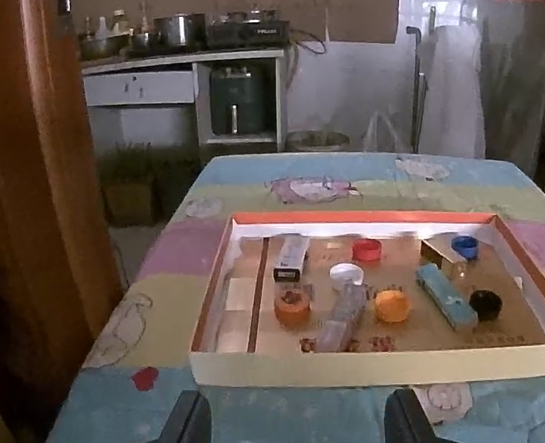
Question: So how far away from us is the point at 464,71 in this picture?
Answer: 147.1 centimetres

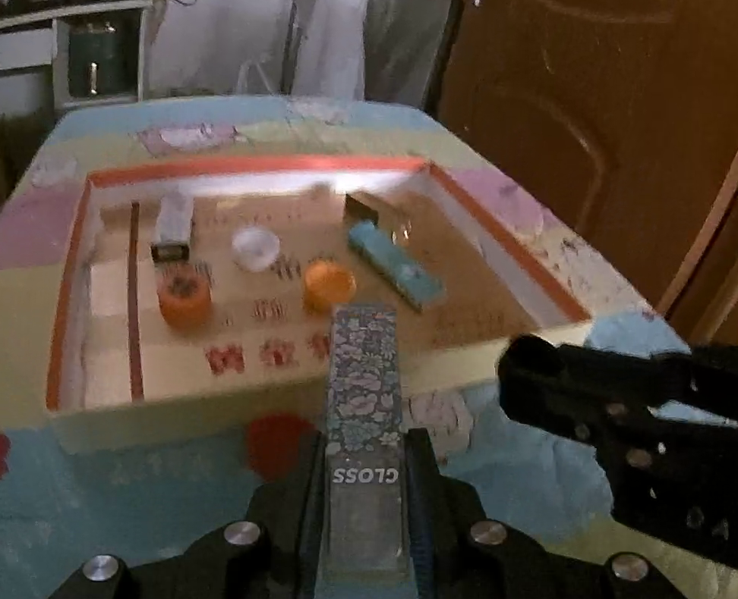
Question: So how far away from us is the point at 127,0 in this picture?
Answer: 114.7 centimetres

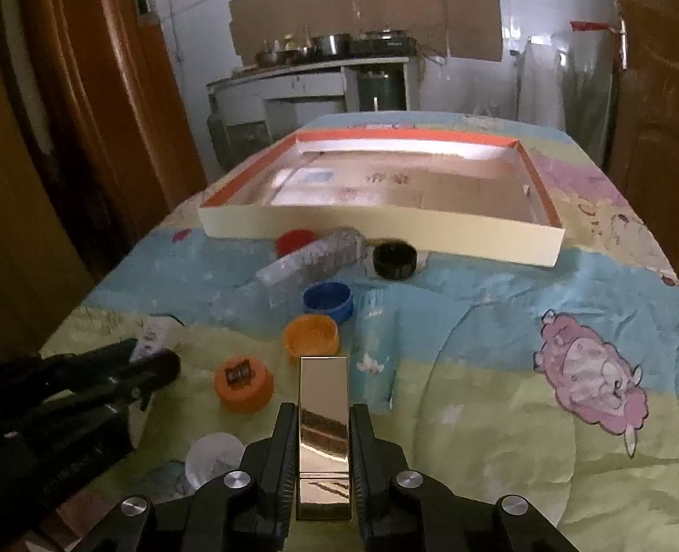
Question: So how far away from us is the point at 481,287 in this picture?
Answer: 20.8 centimetres

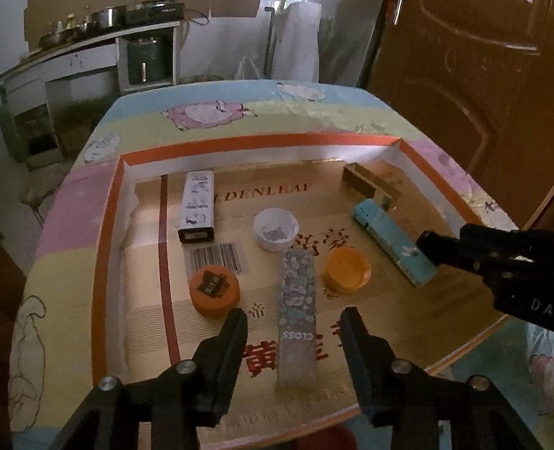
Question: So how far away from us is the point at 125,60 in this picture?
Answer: 117.7 centimetres

